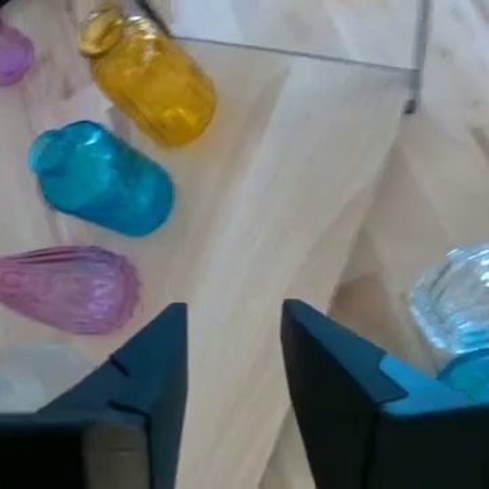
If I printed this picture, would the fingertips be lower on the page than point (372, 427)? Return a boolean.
False
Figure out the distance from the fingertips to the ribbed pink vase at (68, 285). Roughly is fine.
~21cm
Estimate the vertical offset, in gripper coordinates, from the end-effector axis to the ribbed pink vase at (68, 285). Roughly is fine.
Down: 7cm
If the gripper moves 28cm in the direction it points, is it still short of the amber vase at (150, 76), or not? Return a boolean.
False
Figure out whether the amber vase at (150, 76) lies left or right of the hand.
Left
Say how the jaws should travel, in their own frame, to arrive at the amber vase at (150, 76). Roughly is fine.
Left: 4cm, up: 6cm, forward: 20cm
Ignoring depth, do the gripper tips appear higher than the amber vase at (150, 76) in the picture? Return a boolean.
False
